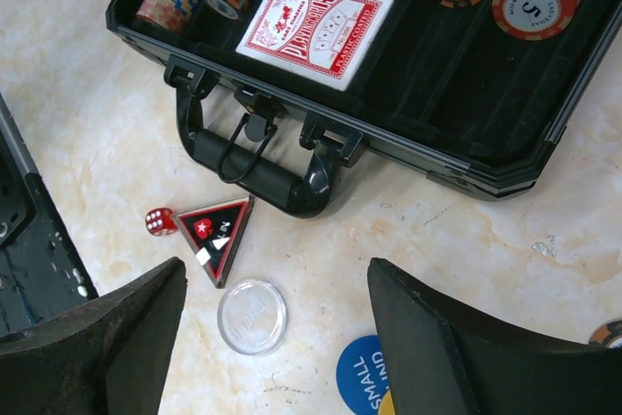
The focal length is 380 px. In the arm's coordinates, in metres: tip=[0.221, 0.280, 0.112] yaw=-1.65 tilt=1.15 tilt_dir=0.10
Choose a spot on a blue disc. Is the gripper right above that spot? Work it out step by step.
Blue disc: pixel (359, 369)
Spot straight below the gripper: (340, 281)
Error right in the picture ≈ 0.011 m
Error up in the picture ≈ -0.051 m
Picture right, in the arm's axes = (cos(yaw), sin(yaw)) = (cos(-1.65), sin(-1.65)) = (-0.079, -0.997)
Picture up, in the arm's axes = (-sin(yaw), cos(yaw)) = (0.997, -0.079)
Move = error right × picture right + error up × picture up = 0.011 × (-0.079, -0.997) + (-0.051) × (0.997, -0.079) = (-0.052, -0.007) m
Goal = tip + move = (0.221, 0.280) + (-0.052, -0.007) = (0.169, 0.273) m
Distance to move = √((-0.052)² + (-0.007)²) = 0.052 m
Lined up (within 0.02 m)? 0.052 ≥ 0.02, so no
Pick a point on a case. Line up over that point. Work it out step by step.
Case: pixel (455, 105)
Spot straight below the gripper: (340, 281)
Error right in the picture ≈ 0.077 m
Error up in the picture ≈ 0.097 m
Picture right, in the arm's axes = (cos(yaw), sin(yaw)) = (cos(-1.65), sin(-1.65)) = (-0.079, -0.997)
Picture up, in the arm's axes = (-sin(yaw), cos(yaw)) = (0.997, -0.079)
Move = error right × picture right + error up × picture up = 0.077 × (-0.079, -0.997) + 0.097 × (0.997, -0.079) = (0.091, -0.084) m
Goal = tip + move = (0.221, 0.280) + (0.091, -0.084) = (0.312, 0.196) m
Distance to move = √(0.091² + (-0.084)²) = 0.124 m
Already lined up (within 0.02 m)? 0.124 ≥ 0.02, so no
